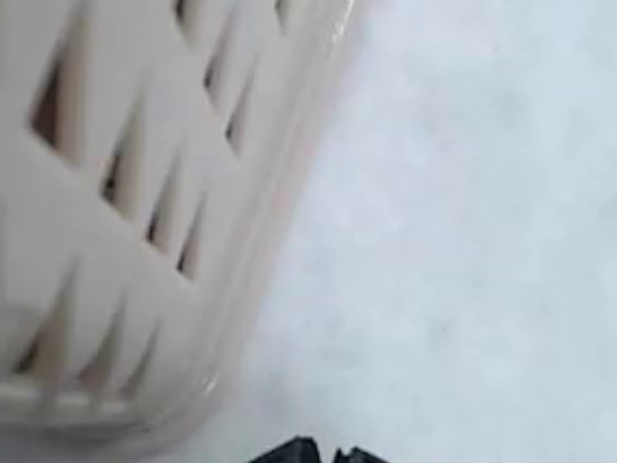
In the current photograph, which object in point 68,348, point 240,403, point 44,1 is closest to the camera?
point 44,1

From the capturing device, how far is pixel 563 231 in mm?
139

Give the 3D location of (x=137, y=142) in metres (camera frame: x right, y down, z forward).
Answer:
(-0.013, -0.007, 0.078)

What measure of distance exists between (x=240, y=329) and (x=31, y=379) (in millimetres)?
59

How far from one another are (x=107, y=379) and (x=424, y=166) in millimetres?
64

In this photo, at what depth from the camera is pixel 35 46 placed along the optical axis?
0.190 feet

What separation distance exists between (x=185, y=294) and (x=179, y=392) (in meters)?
0.020

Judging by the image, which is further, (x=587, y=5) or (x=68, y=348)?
(x=587, y=5)

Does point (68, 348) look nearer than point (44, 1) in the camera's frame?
No

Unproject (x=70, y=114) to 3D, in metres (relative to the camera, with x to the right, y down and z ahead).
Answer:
(-0.015, -0.008, 0.066)

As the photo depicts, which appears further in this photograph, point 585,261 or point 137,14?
point 585,261

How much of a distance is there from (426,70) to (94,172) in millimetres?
81

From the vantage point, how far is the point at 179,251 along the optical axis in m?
0.100

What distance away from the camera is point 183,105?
3.37 inches

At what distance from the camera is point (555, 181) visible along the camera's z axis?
5.51 inches

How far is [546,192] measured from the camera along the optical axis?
0.140 metres

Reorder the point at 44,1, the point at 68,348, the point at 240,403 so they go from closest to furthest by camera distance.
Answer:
1. the point at 44,1
2. the point at 68,348
3. the point at 240,403

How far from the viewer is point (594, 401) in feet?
0.440

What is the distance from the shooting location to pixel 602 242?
0.138 meters

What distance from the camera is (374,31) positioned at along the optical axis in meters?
0.144

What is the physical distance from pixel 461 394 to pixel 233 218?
0.138 feet

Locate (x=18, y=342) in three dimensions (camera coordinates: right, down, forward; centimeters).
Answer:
(-2.1, 0.8, 7.1)

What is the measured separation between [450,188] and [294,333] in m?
0.030
